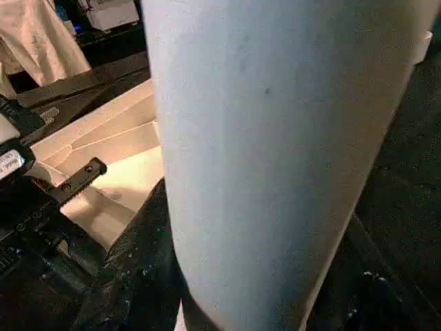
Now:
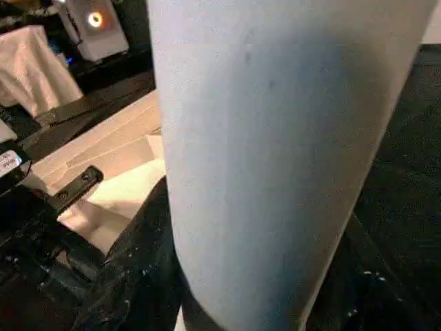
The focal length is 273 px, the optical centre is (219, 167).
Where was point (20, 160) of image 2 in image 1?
[22, 160]
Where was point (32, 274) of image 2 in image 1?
[34, 265]
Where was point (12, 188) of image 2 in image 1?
[13, 181]
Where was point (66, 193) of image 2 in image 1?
[69, 185]
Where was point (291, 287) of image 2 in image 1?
on the gripper
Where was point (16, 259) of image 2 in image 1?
[18, 250]
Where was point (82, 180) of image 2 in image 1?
[85, 172]
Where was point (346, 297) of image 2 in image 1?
on the gripper
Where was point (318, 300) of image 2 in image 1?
on the gripper
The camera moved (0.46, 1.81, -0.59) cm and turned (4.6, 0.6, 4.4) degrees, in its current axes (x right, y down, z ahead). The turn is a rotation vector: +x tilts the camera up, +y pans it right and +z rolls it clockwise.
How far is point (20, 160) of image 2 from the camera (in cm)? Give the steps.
Same point in image 1: (22, 160)
Lens distortion: small
Without the rotation = (22, 160) rotated by (-4.6, -0.6, -4.4) degrees = (18, 197)
Shift in y = 197 − 160 = 37 px
Pixels from centre = 197 − 167 = 30 px
Depth = (focal length × move down − pixels from centre × move ahead) ÷ shift = (273 × 1.81 − 30 × (-0.59)) ÷ 37 = (494.13 − (-17.7)) ÷ 37 = 511.83 ÷ 37 = 13.8 cm
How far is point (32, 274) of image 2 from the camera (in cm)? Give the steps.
Same point in image 1: (34, 265)
Lens distortion: small
Without the rotation = (34, 265) rotated by (-4.6, -0.6, -4.4) degrees = (32, 306)
Shift in y = 306 − 274 = 32 px
Pixels from centre = 306 − 167 = 139 px
Depth = (focal length × move down − pixels from centre × move ahead) ÷ shift = (273 × 1.81 − 139 × (-0.59)) ÷ 32 = (494.13 − (-82.01)) ÷ 32 = 576.14 ÷ 32 = 18.0 cm
